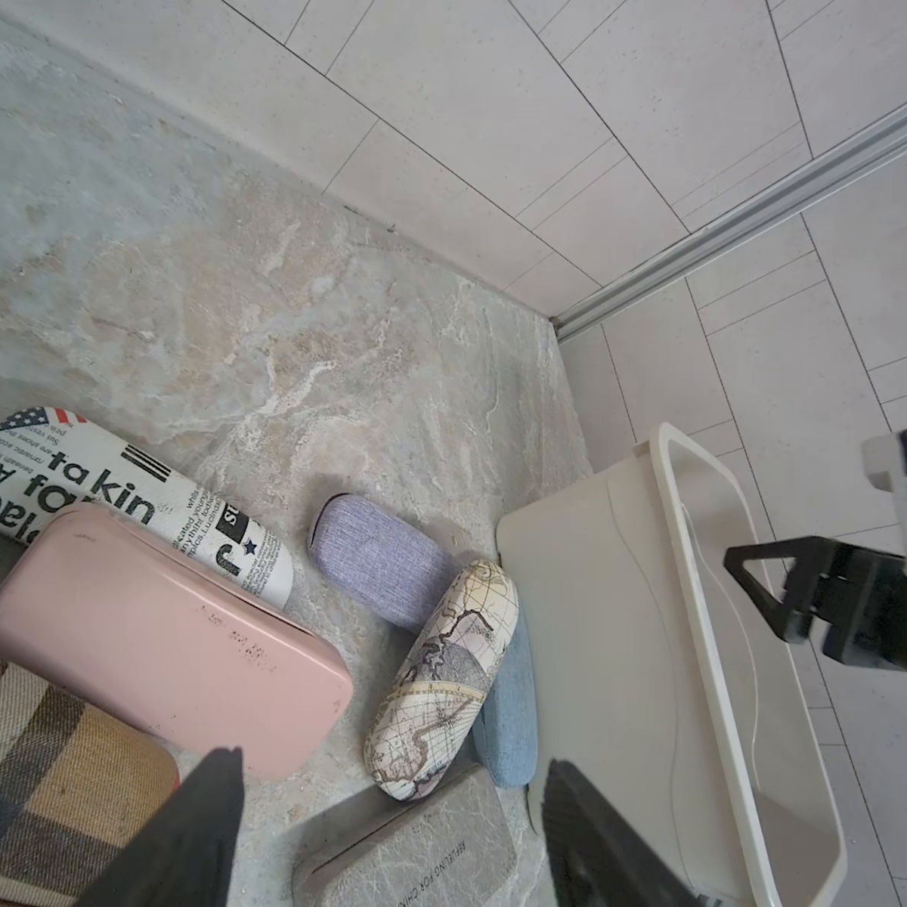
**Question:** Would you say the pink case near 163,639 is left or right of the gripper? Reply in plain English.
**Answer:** To reach the pink case near 163,639, the hand has to go left.

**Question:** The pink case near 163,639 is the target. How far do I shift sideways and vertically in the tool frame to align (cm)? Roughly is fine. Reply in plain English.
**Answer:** The in-plane displacement from the gripper axis to the pink case near 163,639 amounts to 10 cm to the left and 7 cm down.

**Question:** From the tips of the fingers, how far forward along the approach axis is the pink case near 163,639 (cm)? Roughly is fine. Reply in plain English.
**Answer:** In the pointing direction, the distance still to close between the jaws and the pink case near 163,639 is 10 cm.

